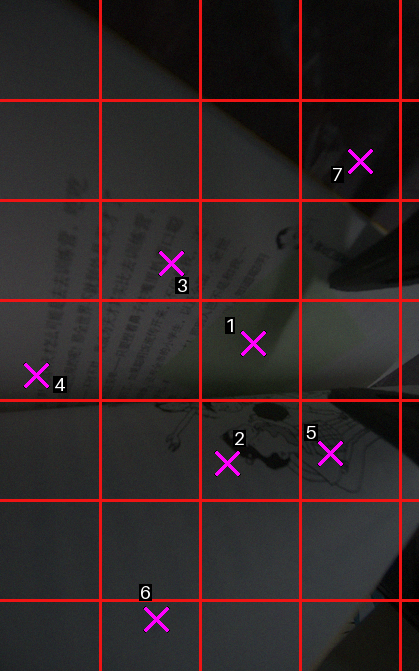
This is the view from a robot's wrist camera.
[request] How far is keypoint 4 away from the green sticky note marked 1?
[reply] 7.7 centimeters
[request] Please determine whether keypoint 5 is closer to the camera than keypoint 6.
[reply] no
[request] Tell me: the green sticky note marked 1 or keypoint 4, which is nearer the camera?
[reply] keypoint 4
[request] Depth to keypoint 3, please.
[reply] 7.0 centimeters
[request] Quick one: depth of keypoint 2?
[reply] 8.3 centimeters
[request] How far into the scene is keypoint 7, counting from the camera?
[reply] 7.8 centimeters
